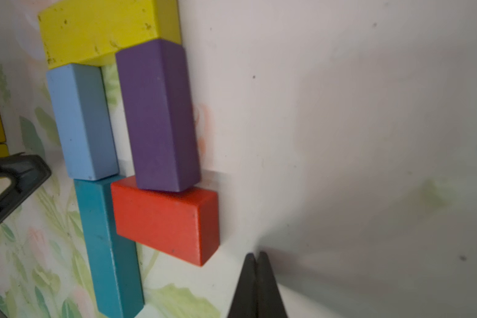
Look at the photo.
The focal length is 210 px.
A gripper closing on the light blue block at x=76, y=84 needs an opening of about three centimetres.
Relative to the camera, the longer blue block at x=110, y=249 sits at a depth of thirteen centimetres.
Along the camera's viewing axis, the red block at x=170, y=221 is ten centimetres out.
